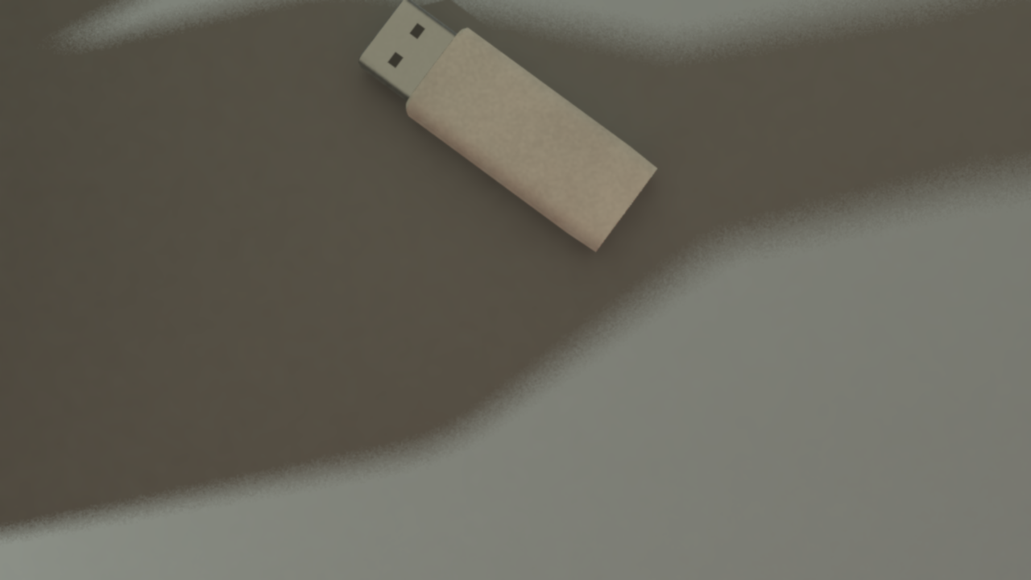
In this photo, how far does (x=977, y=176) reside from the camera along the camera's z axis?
23.9 cm

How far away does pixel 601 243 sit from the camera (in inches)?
9.00

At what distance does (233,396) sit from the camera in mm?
236

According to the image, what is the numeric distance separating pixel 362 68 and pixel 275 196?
27 mm

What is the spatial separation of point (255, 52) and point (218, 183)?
0.96 inches

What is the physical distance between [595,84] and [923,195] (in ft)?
0.202

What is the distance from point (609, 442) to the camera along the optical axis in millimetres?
235

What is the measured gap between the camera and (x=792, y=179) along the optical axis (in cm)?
23.8

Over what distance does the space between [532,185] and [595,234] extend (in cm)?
1.4

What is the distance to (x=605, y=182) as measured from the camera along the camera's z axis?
0.750ft

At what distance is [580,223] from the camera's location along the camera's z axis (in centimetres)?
22.8

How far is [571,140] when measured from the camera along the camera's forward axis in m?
0.229

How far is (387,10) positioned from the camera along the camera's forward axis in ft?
0.788

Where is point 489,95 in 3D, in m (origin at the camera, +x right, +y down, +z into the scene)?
(-0.004, -0.033, 0.230)

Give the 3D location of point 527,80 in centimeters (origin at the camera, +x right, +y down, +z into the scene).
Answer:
(0.2, -3.6, 23.0)

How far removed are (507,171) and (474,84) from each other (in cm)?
1.6

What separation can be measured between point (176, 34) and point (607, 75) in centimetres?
7.7

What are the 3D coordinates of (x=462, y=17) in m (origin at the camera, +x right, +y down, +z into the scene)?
(-0.009, -0.049, 0.240)
